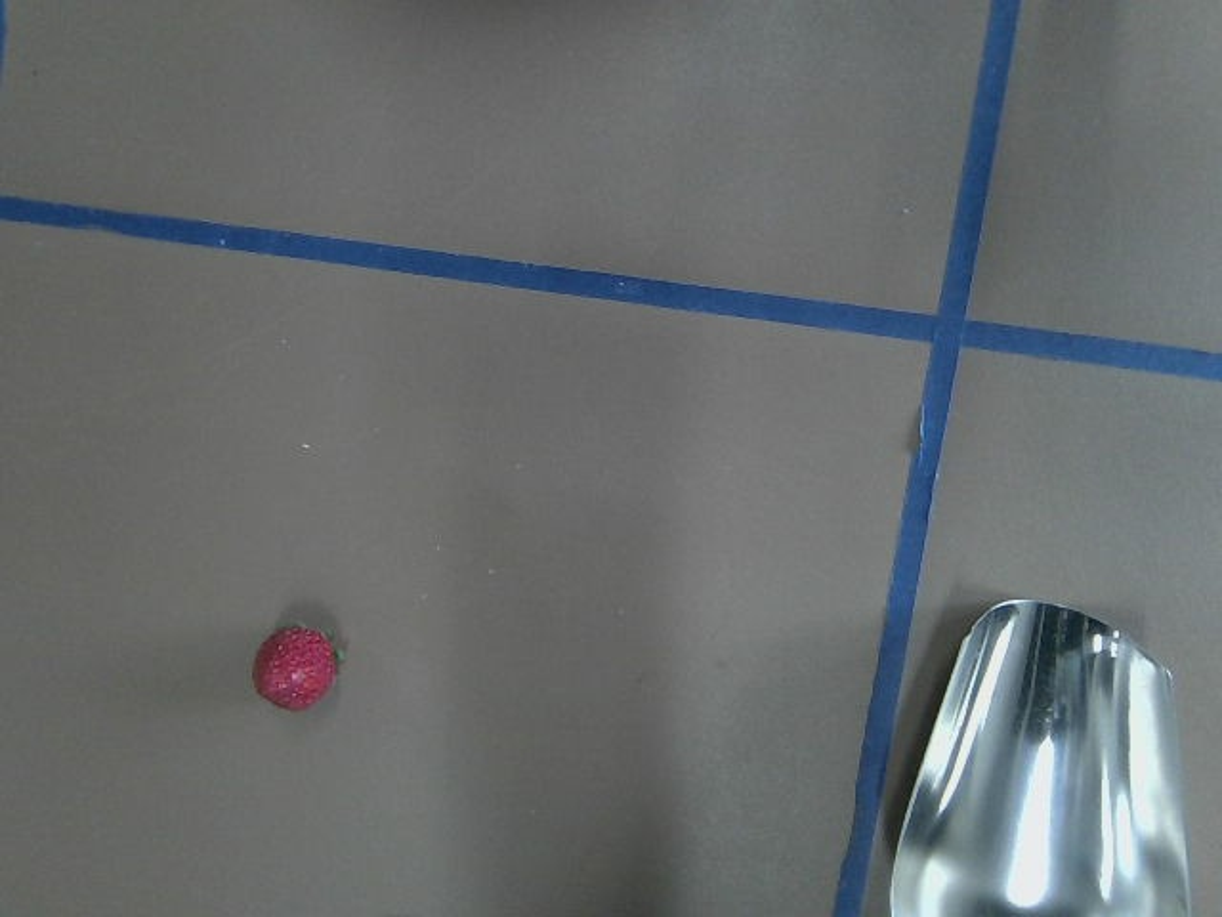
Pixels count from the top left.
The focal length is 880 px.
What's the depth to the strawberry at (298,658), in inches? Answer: approx. 13.4 in
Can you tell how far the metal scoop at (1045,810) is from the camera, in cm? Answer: approx. 31.1 cm
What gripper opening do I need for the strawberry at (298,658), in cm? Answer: approx. 3.1 cm
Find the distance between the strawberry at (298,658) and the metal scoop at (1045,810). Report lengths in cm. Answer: approx. 28.0 cm
